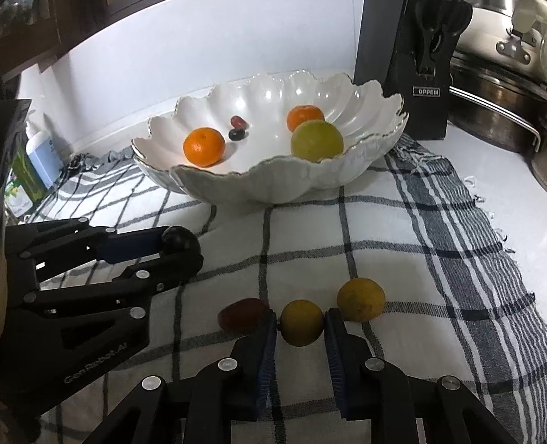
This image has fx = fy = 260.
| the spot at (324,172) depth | 16.6 cm |
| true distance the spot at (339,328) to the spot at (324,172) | 10.4 cm |
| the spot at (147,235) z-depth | 15.4 cm |
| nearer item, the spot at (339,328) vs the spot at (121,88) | the spot at (339,328) |
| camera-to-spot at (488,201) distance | 18.9 cm |
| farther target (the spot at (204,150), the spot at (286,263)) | the spot at (204,150) |
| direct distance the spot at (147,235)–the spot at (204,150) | 13.4 cm |
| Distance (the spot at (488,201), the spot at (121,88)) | 55.7 cm |
